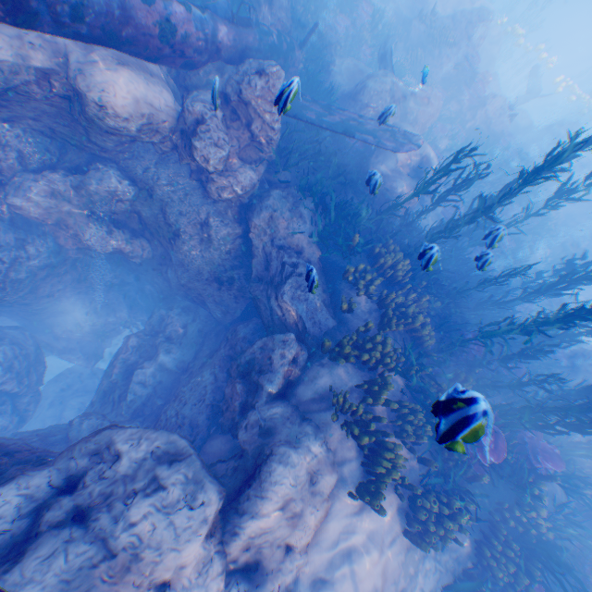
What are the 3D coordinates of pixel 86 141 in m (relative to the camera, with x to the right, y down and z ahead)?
(-5.77, -4.24, 8.16)

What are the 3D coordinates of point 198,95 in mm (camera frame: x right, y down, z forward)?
(-2489, -5109, 7551)

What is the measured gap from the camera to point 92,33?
18.5ft

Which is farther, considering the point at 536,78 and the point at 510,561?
the point at 536,78

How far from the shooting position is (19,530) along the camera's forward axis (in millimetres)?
4539

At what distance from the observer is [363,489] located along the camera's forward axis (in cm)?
630

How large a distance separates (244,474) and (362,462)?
2578 mm

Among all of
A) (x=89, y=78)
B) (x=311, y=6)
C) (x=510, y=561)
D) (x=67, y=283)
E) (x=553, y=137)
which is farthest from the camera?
(x=553, y=137)

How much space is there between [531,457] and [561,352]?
6.77 meters

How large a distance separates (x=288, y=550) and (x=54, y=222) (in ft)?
34.1

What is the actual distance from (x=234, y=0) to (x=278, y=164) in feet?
21.2

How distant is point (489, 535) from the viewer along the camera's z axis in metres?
8.13

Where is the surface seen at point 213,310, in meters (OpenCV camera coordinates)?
(-3.07, 0.53, 10.98)

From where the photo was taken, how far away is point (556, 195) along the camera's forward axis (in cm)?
980

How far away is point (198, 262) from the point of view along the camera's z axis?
9891mm

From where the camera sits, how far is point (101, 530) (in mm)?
4664

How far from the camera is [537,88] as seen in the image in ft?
88.0

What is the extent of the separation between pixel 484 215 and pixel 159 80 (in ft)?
30.1

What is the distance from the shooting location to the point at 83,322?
532 inches

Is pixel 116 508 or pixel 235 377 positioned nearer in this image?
pixel 116 508

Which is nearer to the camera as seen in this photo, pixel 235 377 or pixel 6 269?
pixel 235 377

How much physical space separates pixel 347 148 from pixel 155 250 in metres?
8.49

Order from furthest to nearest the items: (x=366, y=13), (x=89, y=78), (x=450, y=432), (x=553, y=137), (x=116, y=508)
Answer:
(x=553, y=137) > (x=366, y=13) > (x=89, y=78) > (x=116, y=508) > (x=450, y=432)
